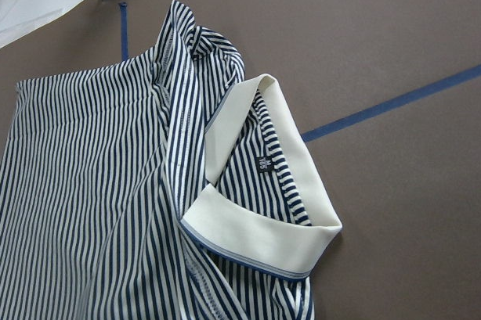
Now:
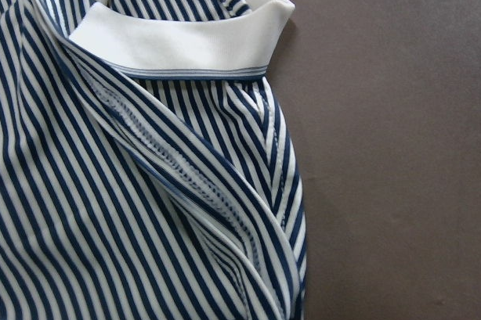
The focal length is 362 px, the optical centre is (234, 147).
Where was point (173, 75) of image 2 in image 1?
[242, 261]
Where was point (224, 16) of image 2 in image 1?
[290, 218]
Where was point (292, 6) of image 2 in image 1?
[339, 227]
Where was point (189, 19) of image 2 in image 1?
[266, 212]
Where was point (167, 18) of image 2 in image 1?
[252, 206]
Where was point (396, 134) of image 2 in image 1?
out of view
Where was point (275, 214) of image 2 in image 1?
out of view
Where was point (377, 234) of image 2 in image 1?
out of view
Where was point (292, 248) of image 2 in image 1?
out of view
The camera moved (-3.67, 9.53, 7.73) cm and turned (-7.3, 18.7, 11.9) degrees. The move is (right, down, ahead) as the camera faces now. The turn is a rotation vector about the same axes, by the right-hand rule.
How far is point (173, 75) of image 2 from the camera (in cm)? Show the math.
Match in image 1: (242, 261)
Lens distortion: small
With the camera's turn undone = (242, 261) rotated by (7.3, -18.7, -11.9) degrees = (142, 223)
Parallax in y = 223 - 75 = 148 px
Pixels from centre = 223 - 147 = 76 px
Depth = (focal length * move down - pixels from centre * move ahead) / parallax = (362 * 9.53 - 76 * 7.73) / 148 = (3449.86 - 587.48) / 148 = 2862.38 / 148 = 19.3 cm
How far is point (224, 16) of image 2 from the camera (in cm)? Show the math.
Match in image 1: (290, 218)
Lens distortion: small
With the camera's turn undone = (290, 218) rotated by (7.3, -18.7, -11.9) degrees = (180, 170)
Parallax in y = 170 - 16 = 154 px
Pixels from centre = 170 - 147 = 23 px
Depth = (focal length * move down - pixels from centre * move ahead) / parallax = (362 * 9.53 - 23 * 7.73) / 154 = (3449.86 - 177.79) / 154 = 3272.07 / 154 = 21.2 cm
